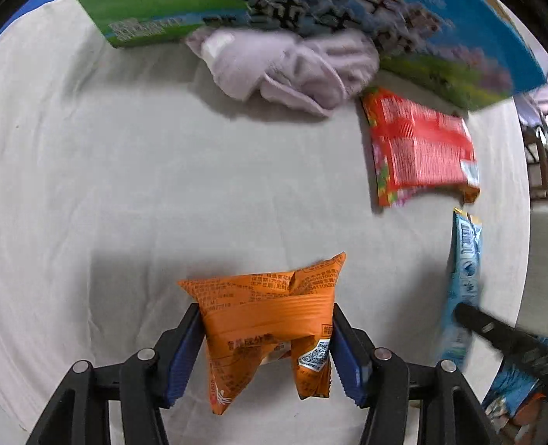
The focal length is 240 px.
(1) Camera distance of the point at (x=228, y=428)? Give it in centimeters. No need to be exact. Say it as you would aloud.
Solution: twelve centimetres
(2) Find an orange snack pouch and give the pixel.
Solution: (x=267, y=322)
(3) Distance of the point at (x=112, y=249) from the lens? Give it in centimeters. No need to be exact. Say it as you would aloud.
Solution: twelve centimetres
